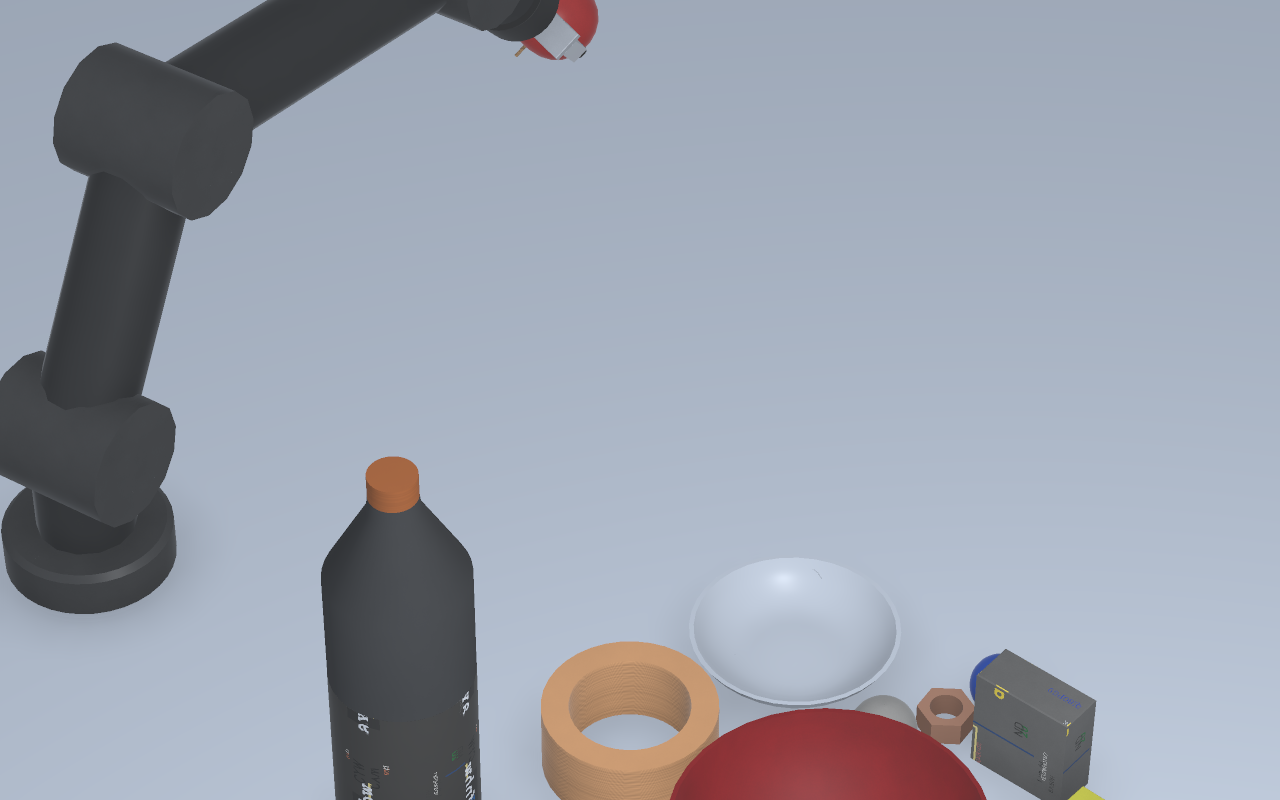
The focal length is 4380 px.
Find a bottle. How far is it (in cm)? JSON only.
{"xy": [401, 649], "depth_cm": 250.3}
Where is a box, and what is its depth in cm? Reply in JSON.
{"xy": [1032, 728], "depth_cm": 267.4}
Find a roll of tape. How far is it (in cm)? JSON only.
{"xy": [621, 692], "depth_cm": 274.8}
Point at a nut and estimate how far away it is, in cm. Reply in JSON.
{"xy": [945, 705], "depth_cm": 275.8}
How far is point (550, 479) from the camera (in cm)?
292.1
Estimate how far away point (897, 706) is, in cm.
271.0
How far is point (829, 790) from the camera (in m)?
2.688
